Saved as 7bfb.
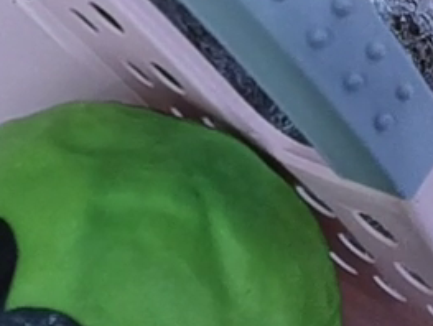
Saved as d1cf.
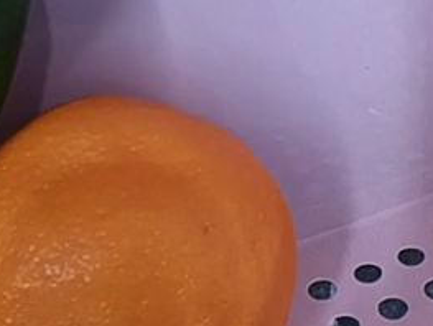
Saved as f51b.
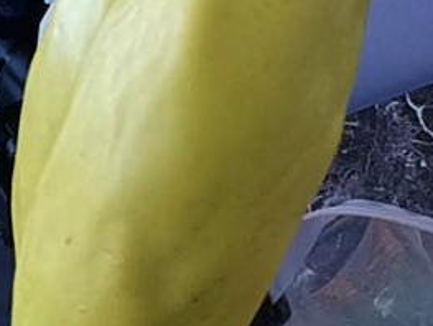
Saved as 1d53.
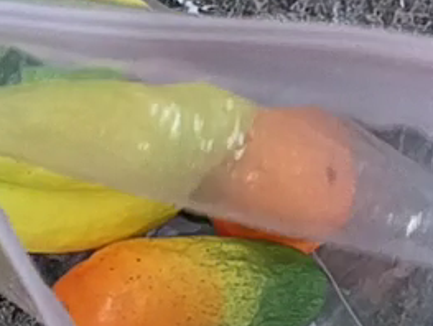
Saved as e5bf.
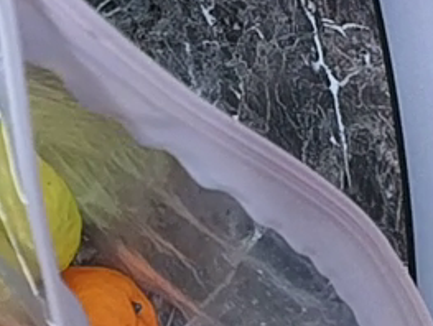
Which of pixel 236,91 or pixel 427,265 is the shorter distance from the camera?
pixel 236,91
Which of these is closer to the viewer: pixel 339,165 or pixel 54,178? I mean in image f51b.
pixel 54,178
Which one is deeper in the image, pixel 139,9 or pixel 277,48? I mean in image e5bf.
pixel 277,48
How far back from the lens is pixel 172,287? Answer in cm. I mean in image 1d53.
18.4 centimetres
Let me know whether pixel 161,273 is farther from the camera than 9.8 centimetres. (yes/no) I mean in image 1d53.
yes
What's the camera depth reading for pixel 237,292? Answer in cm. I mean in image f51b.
6.4 centimetres
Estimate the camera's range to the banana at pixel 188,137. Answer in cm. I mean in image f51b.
5.4 centimetres
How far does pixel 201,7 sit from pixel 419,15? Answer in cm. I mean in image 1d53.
24.3 centimetres
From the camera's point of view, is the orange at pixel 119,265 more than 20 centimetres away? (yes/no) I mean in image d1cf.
no
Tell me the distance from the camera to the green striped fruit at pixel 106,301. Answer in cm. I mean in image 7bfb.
6.3 centimetres
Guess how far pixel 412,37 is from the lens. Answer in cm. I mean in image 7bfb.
16.2 centimetres
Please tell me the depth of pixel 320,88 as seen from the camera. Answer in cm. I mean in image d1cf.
15.1 centimetres
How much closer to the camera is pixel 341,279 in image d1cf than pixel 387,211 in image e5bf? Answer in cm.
39.5 centimetres
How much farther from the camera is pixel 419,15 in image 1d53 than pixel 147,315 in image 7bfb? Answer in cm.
43.3 centimetres
